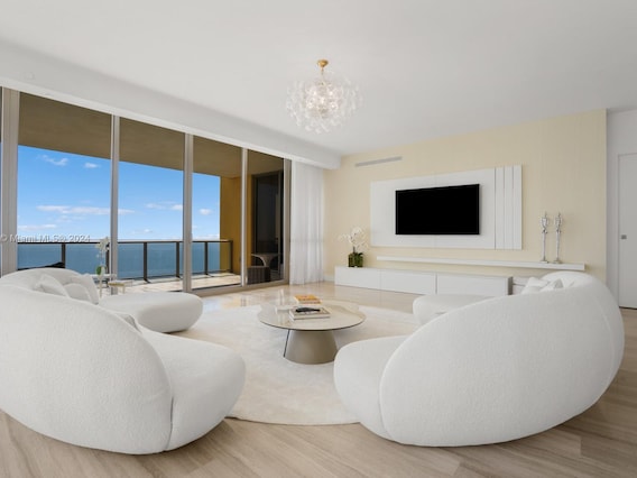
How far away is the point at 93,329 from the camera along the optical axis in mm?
1323

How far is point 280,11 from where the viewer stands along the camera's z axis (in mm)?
2627

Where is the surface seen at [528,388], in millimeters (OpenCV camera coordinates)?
(890, 635, 1495)

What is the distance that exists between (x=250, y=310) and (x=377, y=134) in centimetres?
357

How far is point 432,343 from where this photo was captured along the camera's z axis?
1.47 metres

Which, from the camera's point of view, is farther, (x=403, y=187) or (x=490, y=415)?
(x=403, y=187)

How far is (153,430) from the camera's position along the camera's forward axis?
1348mm

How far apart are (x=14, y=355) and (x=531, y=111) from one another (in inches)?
230

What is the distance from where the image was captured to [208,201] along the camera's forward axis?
5.76 m

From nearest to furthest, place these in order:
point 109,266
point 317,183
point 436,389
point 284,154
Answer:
point 436,389 < point 109,266 < point 284,154 < point 317,183

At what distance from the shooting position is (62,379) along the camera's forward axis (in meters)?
1.32

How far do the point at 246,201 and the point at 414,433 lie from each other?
522cm

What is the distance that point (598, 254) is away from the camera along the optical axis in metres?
4.77

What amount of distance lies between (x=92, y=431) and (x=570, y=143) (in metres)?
6.06

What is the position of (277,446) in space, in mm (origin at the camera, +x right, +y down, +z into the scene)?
(-191, 954, 1578)

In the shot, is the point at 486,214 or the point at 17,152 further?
the point at 486,214

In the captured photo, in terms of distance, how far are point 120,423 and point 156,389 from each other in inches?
7.8

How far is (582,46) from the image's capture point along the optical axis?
10.4 ft

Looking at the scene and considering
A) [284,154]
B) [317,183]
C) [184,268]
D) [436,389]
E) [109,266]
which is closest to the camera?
[436,389]

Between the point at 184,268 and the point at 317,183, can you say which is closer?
the point at 184,268

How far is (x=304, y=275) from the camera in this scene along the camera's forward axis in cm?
708

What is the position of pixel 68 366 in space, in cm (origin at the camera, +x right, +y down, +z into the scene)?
(-98, 50, 131)

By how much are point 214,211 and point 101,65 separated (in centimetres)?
282
